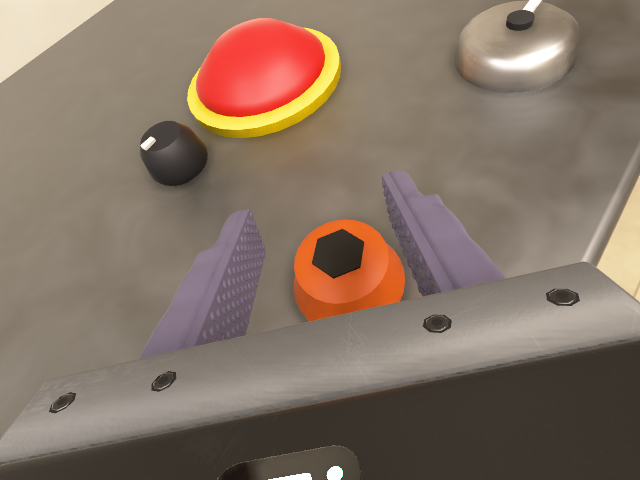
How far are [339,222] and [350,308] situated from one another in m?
0.054

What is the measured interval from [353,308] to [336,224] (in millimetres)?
53

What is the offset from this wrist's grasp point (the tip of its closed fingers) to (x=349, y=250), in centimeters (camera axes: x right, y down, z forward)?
(1.6, 1.8, 3.8)

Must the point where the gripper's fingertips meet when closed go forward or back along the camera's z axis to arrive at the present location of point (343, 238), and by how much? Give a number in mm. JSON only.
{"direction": "forward", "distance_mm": 43}

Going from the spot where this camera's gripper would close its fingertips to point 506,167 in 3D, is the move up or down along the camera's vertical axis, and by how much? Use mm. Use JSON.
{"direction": "up", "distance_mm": 39}

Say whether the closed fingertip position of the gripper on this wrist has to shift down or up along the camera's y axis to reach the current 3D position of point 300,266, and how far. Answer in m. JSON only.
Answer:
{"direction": "down", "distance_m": 0.027}

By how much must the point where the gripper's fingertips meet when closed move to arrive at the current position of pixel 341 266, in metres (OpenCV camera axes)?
(0.011, 0.027, 0.033)

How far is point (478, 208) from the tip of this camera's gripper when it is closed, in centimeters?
13.3

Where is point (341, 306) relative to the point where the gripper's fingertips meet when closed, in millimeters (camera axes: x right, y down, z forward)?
(11, 49, 33)

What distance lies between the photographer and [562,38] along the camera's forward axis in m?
0.298

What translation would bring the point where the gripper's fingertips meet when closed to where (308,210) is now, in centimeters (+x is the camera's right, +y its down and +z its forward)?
(-0.9, -1.0, 11.1)

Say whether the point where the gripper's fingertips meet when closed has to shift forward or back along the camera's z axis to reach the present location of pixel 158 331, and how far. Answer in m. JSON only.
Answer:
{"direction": "back", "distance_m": 0.077}

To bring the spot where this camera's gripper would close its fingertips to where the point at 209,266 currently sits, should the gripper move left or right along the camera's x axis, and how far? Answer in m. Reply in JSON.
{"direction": "left", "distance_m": 0.039}

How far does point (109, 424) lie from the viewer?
0.067 m

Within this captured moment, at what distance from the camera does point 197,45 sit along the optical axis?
46.4 cm

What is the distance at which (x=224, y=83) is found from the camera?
349 mm

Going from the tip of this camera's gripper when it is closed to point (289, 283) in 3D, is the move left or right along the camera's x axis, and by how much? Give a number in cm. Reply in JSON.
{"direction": "left", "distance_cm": 2.1}

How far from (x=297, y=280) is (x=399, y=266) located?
6.4 centimetres

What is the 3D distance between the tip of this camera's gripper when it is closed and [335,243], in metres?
0.045

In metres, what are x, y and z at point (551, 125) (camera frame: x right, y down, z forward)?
(0.170, -0.084, 0.289)
